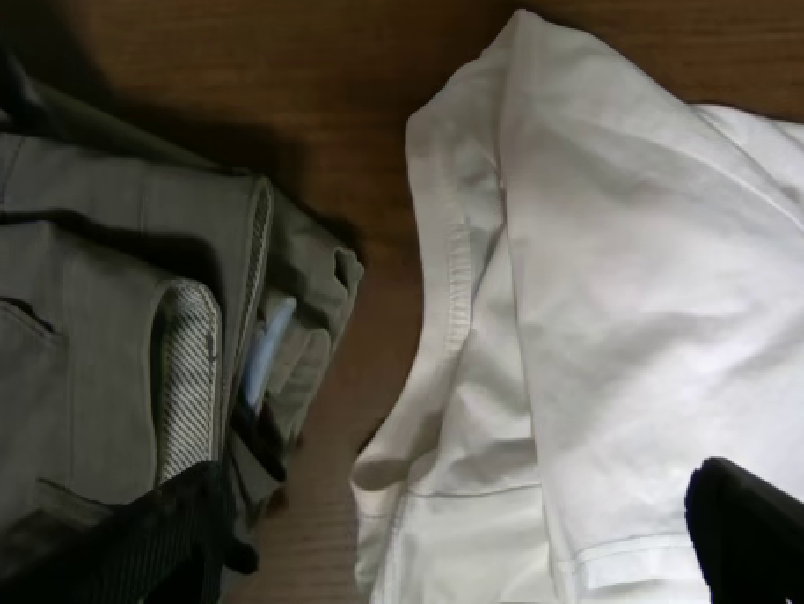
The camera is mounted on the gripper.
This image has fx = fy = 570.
Would moving the gripper 0.062 m in its pointing direction leave it still before the white garment at [722, 277]?
Yes
In this picture, the white garment at [722, 277] is left of the gripper or right?
Right
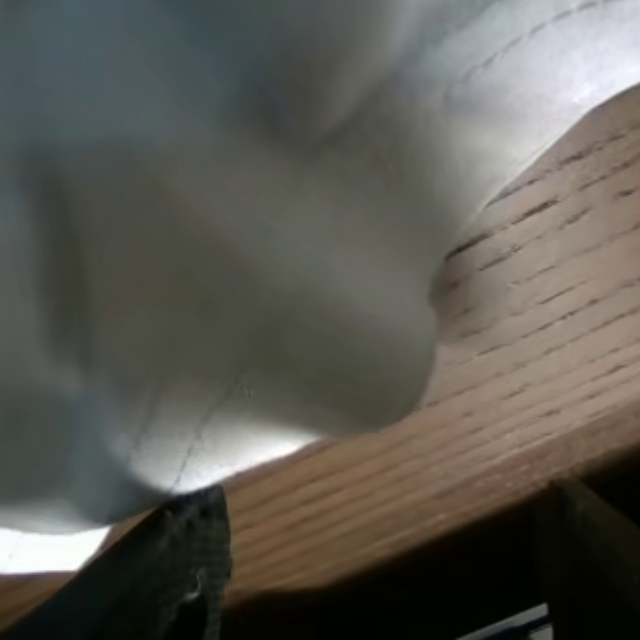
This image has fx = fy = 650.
In this picture, the grey garment at [134, 144] is left of the gripper or right?
Left
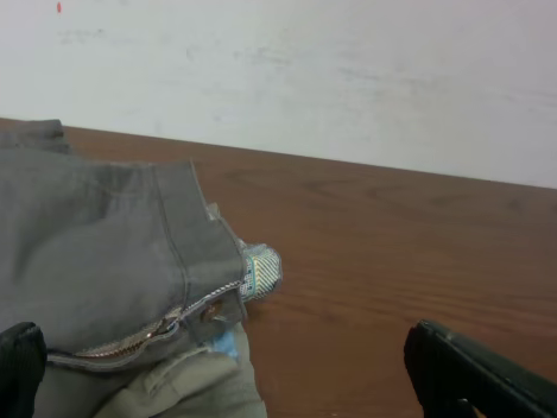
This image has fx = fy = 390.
In this picture, the grey garment at [6, 233] is left of the gripper or right?
Left
